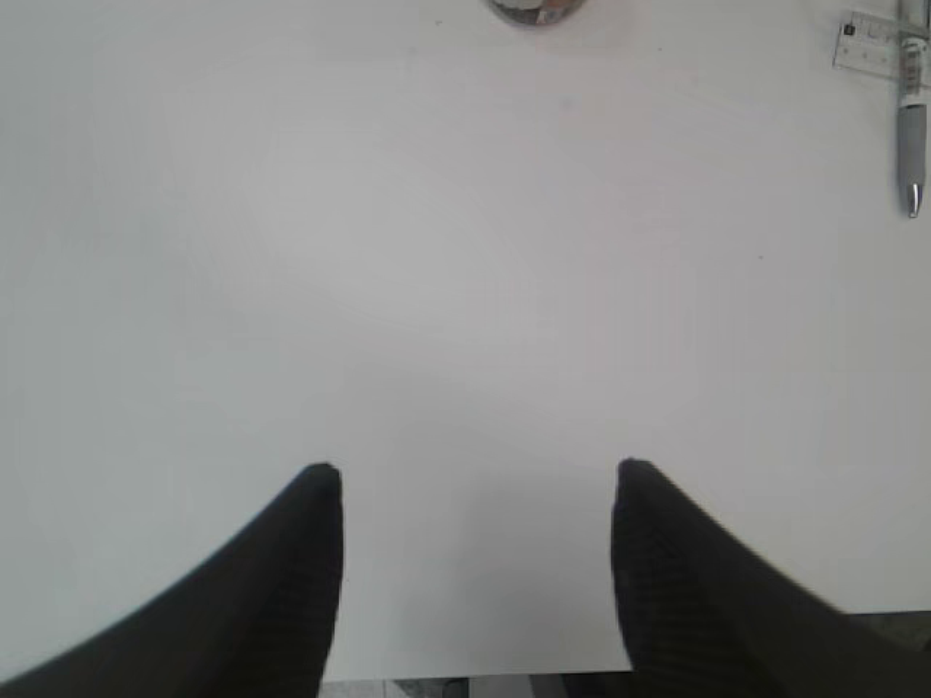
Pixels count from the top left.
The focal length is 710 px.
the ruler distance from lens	364 millimetres.
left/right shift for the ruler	198 millimetres right.
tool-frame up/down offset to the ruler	76 millimetres up.
